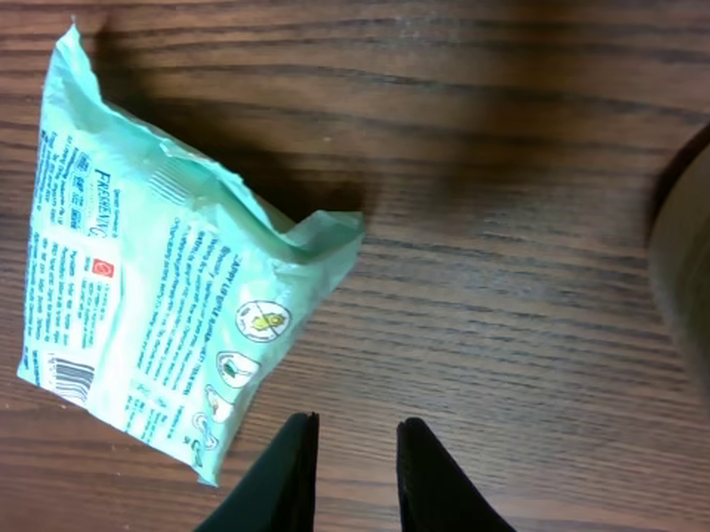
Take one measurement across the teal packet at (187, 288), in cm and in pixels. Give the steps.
Actual size ≈ 7.0 cm
Edges: (34, 193), (287, 350)
Size in the image = √((287 − 34)² + (350 − 193)²) = 298 px
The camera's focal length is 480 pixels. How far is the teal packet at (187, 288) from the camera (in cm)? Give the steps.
Depth = focal length × actual size ÷ size in the image = 480 × 7.0 ÷ 298 = 11.3 cm
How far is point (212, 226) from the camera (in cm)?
10.1
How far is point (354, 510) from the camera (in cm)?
18.3
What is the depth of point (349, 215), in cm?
11.3
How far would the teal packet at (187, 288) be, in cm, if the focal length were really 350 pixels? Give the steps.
Depth = focal length × actual size ÷ size in the image = 350 × 7.0 ÷ 298 = 8.2 cm
